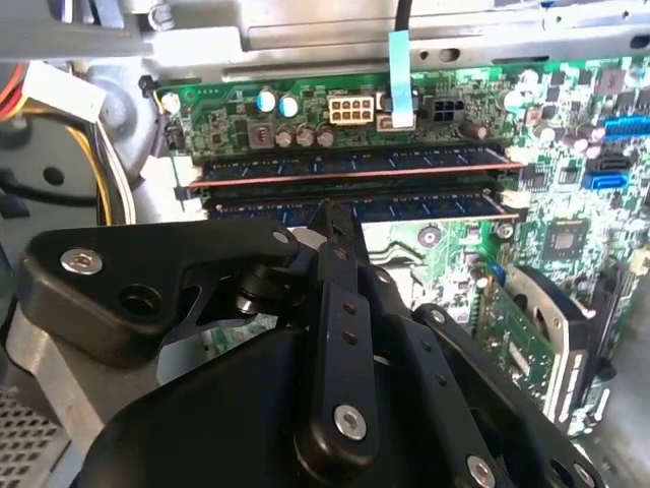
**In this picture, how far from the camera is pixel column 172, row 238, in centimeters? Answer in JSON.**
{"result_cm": 8.6}

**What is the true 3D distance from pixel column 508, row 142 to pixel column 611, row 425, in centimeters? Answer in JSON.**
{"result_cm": 20.7}

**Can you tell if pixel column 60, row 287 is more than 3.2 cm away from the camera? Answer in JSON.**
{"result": true}

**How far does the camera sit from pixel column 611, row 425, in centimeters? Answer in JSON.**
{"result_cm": 25.7}

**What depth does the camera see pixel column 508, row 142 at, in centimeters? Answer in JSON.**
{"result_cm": 18.1}

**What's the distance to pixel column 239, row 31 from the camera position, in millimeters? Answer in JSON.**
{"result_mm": 179}

